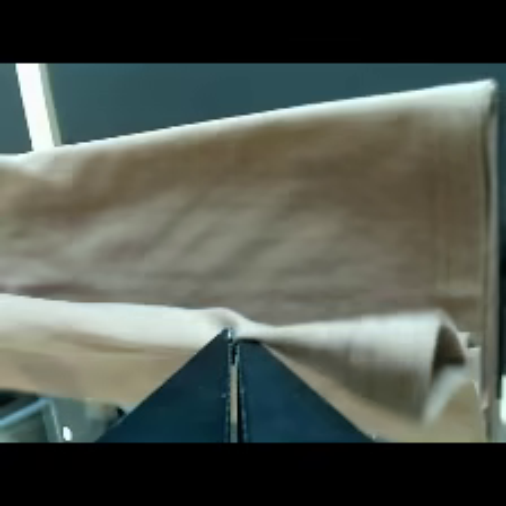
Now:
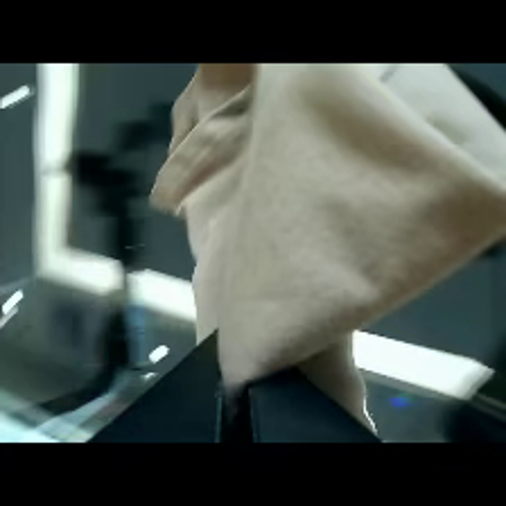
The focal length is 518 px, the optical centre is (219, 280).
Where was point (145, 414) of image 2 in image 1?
on the gripper
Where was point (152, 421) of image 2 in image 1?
on the gripper
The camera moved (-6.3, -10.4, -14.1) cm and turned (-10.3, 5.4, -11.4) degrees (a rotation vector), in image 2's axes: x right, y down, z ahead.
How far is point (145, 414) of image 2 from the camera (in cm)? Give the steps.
Match in image 1: it moves with the camera, so can't triangulate
Estimated depth ≈ 10.8 cm
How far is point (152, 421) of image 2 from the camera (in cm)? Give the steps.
Match in image 1: it moves with the camera, so can't triangulate
Estimated depth ≈ 10.5 cm
